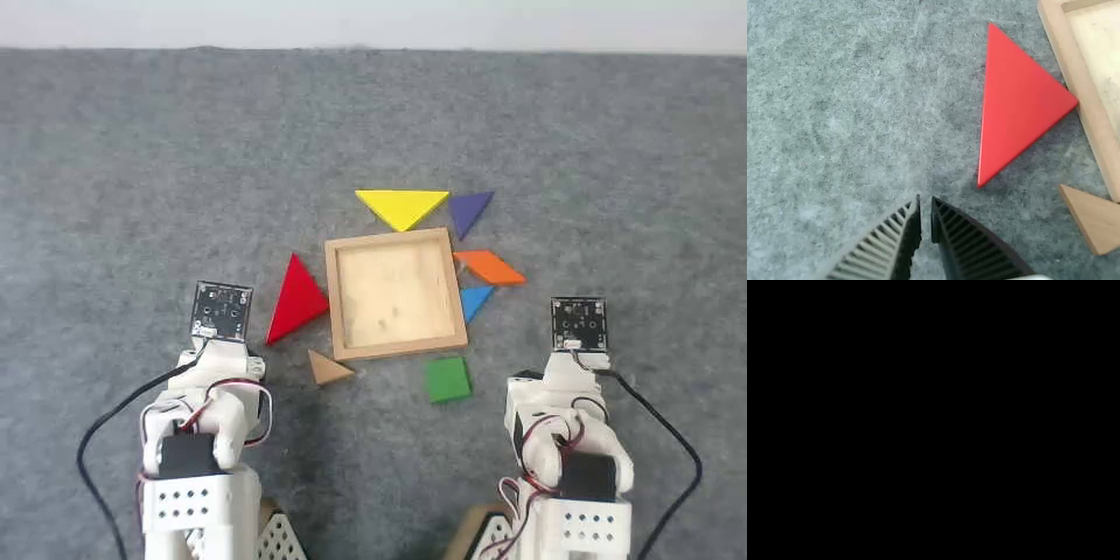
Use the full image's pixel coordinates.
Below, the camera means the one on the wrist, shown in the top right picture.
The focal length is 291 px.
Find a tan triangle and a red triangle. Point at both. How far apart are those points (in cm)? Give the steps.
Tan triangle: at (1105, 221), depth ≈ 13.3 cm
Red triangle: at (1015, 100), depth ≈ 15.1 cm
Gap across the image ≈ 6.9 cm
Depth gap = 15.1 - 13.3 = 1.8 cm
Distance = sqrt(gap across the image^2 + depth gap^2) = sqrt(6.9^2 + 1.8^2) = 7.1 cm
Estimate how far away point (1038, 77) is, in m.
0.153
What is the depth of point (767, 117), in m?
0.176
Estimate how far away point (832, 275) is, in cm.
7.9
